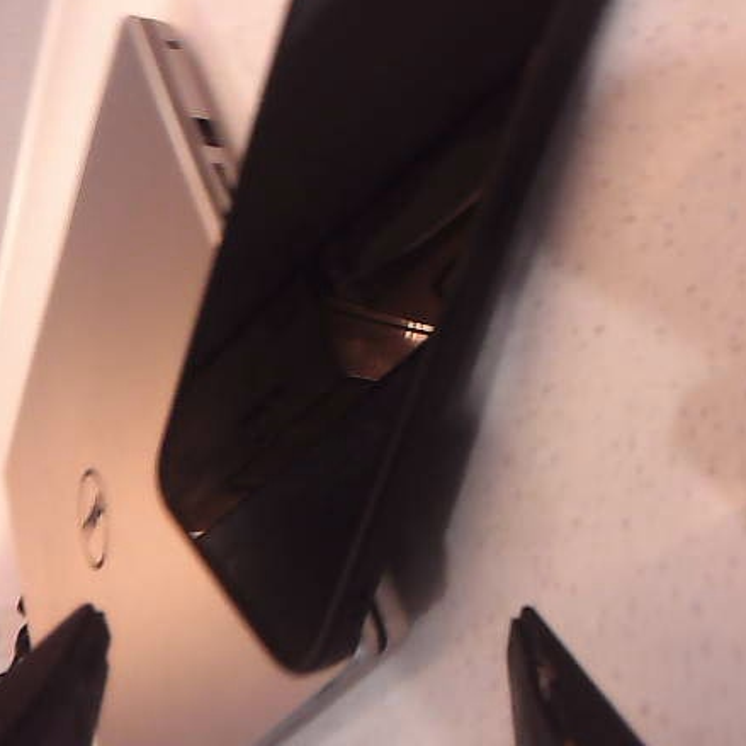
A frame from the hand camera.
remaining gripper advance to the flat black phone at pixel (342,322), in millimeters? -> 86 millimeters in the pointing direction.
